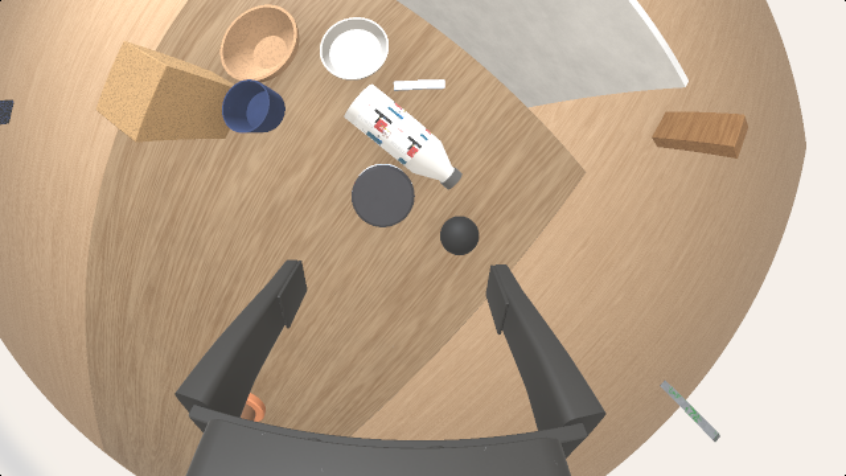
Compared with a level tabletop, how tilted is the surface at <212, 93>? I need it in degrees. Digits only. 90
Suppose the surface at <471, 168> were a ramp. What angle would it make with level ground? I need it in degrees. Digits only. 0
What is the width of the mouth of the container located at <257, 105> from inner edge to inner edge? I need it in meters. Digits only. 0.063
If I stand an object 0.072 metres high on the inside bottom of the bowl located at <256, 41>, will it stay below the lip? no
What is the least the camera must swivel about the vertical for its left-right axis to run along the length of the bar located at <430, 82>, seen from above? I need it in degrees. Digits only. 4
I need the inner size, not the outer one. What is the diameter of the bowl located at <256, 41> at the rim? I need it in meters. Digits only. 0.102
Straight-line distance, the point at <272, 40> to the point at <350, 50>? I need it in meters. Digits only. 0.120
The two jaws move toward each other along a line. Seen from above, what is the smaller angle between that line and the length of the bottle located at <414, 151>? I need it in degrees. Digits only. 39
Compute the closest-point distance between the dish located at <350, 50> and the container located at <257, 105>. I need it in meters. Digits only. 0.073
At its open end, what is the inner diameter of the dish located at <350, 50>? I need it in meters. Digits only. 0.086
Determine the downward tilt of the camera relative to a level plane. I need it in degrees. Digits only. 71
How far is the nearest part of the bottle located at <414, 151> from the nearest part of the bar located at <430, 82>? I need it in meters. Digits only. 0.020
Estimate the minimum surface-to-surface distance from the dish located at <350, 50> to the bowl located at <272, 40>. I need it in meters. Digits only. 0.029
